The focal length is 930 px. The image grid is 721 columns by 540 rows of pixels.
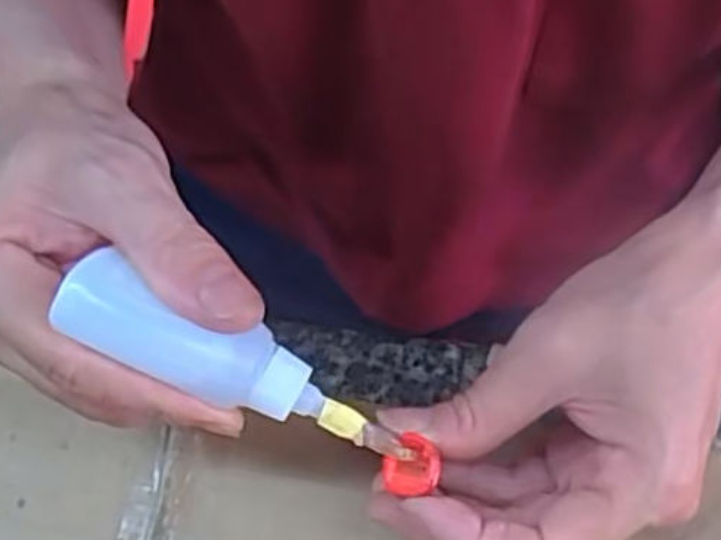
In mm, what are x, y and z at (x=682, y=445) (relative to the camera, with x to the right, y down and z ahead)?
(84, 46, 234)

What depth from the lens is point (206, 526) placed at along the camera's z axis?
0.301 metres

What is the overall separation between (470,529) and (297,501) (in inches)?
3.22

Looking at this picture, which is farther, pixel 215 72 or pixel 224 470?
pixel 215 72

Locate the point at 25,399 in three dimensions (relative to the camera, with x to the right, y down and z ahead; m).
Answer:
(-0.115, 0.045, 0.328)

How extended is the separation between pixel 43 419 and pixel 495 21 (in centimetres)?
19.9

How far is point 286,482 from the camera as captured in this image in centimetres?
30.4

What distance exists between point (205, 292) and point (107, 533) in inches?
4.81

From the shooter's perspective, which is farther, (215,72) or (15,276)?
(215,72)

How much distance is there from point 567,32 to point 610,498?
0.511ft

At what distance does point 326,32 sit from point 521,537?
0.183m

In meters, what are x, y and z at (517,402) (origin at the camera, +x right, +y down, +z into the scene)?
(0.044, 0.037, 0.254)

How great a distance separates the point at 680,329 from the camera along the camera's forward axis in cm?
24.8

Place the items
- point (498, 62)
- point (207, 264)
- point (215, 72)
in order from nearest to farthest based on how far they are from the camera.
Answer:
point (207, 264)
point (498, 62)
point (215, 72)

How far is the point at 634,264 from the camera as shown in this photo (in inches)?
10.33

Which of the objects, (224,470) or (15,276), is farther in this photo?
(224,470)

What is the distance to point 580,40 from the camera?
1.011 feet

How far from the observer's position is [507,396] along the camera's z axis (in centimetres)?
25.4

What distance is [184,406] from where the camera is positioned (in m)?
0.236

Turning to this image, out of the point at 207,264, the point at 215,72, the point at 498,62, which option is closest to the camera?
the point at 207,264

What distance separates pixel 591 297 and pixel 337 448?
0.337 ft

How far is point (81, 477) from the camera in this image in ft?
1.030

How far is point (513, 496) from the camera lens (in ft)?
0.918
